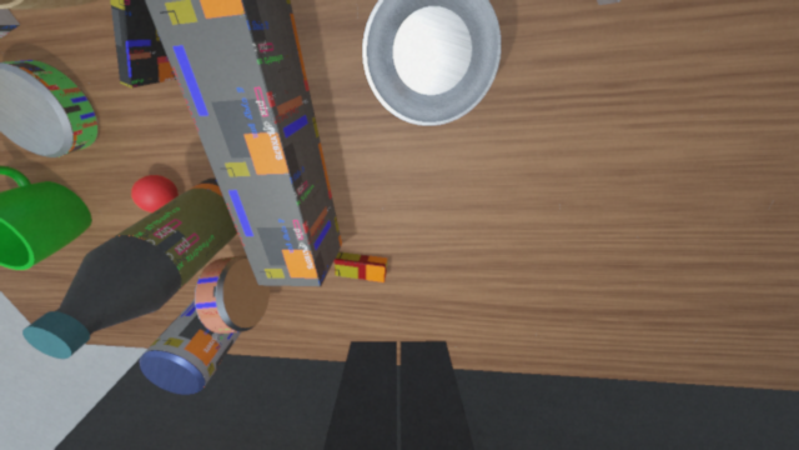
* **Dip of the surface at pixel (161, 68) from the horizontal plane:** 90 degrees
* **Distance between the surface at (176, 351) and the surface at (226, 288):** 8.9 cm
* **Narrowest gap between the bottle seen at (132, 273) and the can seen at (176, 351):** 9.5 cm
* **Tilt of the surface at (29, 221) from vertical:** 1 degree
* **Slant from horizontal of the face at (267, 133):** 0 degrees
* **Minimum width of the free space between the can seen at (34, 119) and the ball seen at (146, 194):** 5.9 cm
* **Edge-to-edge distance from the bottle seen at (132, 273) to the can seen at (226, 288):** 1.8 cm
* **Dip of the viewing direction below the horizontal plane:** 58 degrees
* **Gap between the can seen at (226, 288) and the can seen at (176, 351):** 1.6 cm
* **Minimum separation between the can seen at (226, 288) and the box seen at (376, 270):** 9.5 cm
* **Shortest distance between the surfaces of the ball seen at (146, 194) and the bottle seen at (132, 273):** 1.1 cm
